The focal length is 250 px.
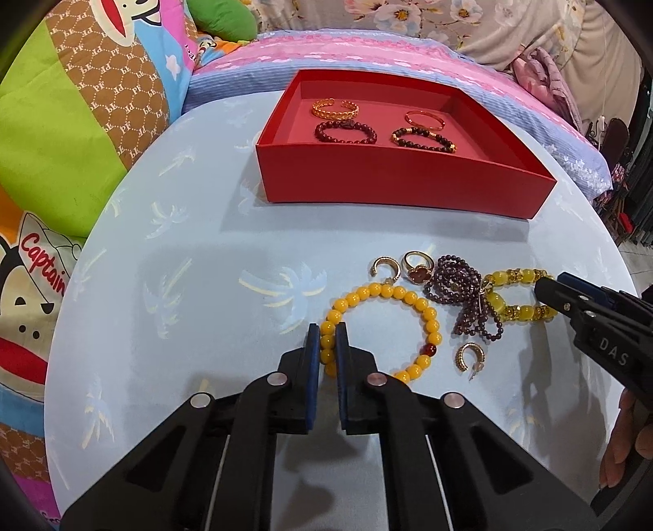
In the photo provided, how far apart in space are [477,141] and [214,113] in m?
0.37

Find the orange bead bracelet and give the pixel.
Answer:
(384, 327)

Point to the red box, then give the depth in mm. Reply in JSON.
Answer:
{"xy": [392, 180], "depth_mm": 158}

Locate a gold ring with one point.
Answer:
[416, 266]

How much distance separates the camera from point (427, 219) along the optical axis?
17.5 centimetres

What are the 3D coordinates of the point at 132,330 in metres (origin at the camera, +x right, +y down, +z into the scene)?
(-0.125, 0.042, 0.122)

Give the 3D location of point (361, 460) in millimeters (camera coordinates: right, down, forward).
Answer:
(16, 93, 92)

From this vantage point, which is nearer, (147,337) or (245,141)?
(147,337)

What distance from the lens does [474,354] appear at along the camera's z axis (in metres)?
0.12

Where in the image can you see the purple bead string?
[465, 294]

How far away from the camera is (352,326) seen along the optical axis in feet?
0.43

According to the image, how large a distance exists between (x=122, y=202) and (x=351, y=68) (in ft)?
1.39

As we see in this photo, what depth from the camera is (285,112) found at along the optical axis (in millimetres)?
209

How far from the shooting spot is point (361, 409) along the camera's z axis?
0.218 feet

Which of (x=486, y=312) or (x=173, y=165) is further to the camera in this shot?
(x=173, y=165)

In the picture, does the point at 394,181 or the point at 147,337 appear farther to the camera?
the point at 394,181

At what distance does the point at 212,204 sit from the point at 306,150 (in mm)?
91

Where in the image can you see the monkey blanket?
(45, 266)

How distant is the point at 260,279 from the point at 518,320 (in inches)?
6.73

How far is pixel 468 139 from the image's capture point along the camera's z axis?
25.8cm

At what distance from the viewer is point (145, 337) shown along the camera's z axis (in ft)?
0.40

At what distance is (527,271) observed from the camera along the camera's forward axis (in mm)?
145
